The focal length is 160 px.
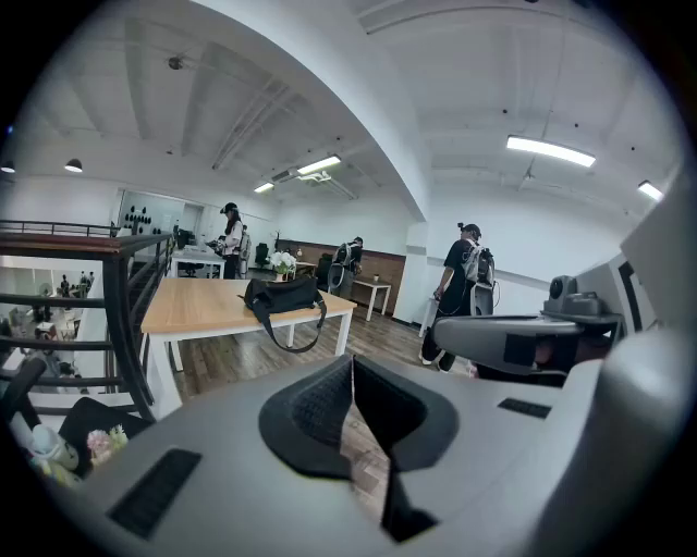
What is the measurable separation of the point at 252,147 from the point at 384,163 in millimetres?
3818

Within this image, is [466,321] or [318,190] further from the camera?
[318,190]

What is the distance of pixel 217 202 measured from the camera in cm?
445.6

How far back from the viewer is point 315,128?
2.42m

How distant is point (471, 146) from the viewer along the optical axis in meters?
1.86

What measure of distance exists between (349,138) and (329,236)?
247.8cm

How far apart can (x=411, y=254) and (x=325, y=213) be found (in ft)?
9.06

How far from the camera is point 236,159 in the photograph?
11.934 feet

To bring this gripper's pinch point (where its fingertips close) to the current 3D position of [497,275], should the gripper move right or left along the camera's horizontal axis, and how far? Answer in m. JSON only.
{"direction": "right", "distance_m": 2.569}

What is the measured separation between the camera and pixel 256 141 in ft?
9.49

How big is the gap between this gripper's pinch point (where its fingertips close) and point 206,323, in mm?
660

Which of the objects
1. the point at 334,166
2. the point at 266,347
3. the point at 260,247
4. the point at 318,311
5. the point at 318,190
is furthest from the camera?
the point at 260,247

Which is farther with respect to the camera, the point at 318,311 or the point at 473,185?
the point at 473,185

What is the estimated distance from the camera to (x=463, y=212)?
2578 millimetres

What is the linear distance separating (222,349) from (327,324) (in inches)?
59.57

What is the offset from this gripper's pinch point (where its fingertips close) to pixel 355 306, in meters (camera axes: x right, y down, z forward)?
(0.041, 0.171, 1.114)

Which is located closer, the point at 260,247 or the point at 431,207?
the point at 431,207

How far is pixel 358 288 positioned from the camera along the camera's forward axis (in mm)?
3860

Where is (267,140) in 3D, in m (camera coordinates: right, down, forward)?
(-1.845, -3.079, 2.855)

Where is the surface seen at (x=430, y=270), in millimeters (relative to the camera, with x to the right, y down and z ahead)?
(1571, -122, 2971)

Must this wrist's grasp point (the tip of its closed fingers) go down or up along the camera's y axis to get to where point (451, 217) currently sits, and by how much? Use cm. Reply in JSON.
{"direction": "up", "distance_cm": 117.8}

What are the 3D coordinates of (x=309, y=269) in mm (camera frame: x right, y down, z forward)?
(-1139, -216, 4687)

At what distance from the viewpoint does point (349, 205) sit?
13.611 ft

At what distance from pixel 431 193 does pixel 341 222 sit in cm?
232.7

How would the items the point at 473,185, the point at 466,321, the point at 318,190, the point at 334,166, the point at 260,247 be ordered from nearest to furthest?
1. the point at 466,321
2. the point at 473,185
3. the point at 334,166
4. the point at 318,190
5. the point at 260,247

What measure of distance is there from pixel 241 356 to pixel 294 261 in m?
1.09

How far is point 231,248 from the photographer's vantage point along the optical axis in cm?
217.8
